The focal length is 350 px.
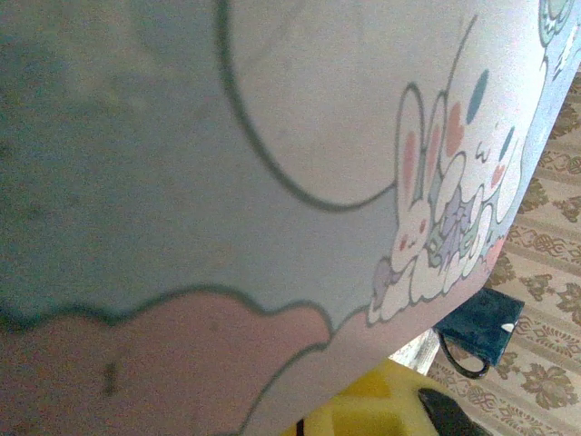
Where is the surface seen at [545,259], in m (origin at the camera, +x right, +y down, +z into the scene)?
(0.419, 0.068, 0.583)

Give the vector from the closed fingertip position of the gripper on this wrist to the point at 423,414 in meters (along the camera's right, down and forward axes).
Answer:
(0.019, -0.003, -0.038)

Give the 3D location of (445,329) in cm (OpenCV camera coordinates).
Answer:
(19.4, 14.1, 44.9)

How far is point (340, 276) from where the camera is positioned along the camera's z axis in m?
0.061

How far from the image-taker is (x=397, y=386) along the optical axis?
63mm

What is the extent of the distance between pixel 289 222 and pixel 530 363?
0.681 meters

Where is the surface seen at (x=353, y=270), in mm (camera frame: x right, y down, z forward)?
(11, 9, 63)

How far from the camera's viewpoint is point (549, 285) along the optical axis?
57.2cm

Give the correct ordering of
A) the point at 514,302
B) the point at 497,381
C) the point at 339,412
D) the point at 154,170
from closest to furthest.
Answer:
the point at 154,170
the point at 339,412
the point at 514,302
the point at 497,381

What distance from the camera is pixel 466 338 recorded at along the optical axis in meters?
0.432

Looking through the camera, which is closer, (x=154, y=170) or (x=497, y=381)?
(x=154, y=170)

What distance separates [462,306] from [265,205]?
457 mm

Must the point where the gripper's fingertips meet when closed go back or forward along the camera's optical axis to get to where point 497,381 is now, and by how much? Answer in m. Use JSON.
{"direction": "forward", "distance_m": 0.488}

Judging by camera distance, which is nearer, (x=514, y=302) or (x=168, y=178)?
(x=168, y=178)

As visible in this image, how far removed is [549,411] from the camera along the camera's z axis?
1.767 ft

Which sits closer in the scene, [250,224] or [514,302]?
[250,224]

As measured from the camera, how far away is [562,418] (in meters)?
0.530

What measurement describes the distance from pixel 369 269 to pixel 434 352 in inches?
23.43

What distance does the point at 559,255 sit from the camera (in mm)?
573

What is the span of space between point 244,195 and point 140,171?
13 mm

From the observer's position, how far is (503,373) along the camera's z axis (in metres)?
0.580

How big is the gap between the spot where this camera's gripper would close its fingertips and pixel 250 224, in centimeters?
5.9

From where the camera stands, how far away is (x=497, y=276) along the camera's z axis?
2.018 ft

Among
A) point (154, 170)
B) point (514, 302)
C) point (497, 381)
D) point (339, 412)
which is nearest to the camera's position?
point (154, 170)

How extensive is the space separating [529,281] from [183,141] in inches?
27.31

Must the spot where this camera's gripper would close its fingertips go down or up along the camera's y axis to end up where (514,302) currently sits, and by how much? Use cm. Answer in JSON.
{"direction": "down", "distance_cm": 6.8}
